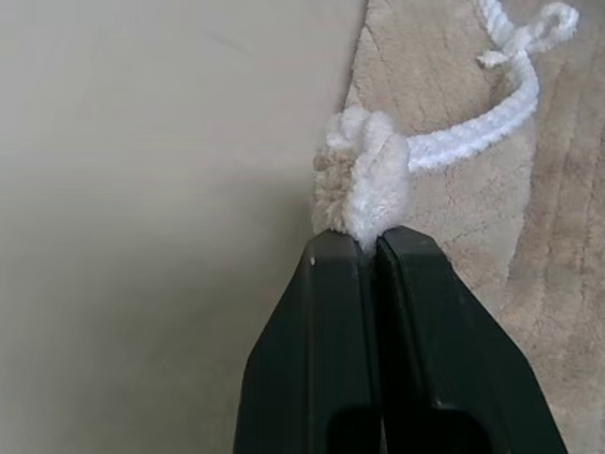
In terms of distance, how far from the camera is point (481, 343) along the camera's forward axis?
66mm

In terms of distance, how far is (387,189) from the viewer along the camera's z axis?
0.09 m

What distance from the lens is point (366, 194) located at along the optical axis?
8.9 centimetres

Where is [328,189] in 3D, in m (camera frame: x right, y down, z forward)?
(0.004, -0.006, 0.094)

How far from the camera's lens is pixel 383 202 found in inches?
3.51

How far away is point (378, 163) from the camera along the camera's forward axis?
0.09 meters

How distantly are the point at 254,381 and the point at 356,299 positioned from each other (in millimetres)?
16

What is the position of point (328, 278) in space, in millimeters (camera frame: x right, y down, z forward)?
(3, 6, 73)

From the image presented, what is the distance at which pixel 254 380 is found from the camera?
0.210 ft

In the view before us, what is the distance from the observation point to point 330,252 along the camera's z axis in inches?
3.14

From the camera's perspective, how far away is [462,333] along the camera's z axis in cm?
6.7

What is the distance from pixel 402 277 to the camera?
2.87 inches

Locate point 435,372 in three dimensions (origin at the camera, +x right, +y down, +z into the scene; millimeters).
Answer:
(14, 15, 62)
